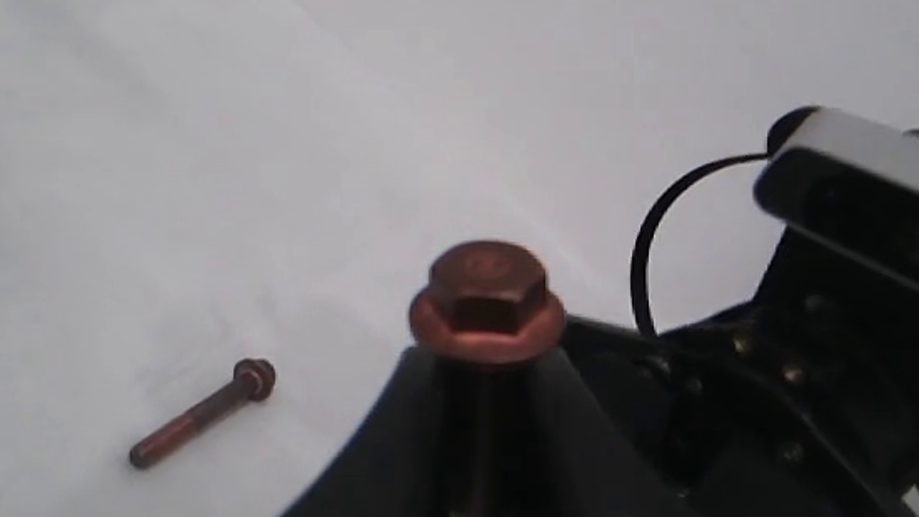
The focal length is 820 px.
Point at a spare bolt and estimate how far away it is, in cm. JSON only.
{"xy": [200, 414], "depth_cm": 33.2}
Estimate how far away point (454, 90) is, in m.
0.69
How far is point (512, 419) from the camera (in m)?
0.10
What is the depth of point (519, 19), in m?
0.66
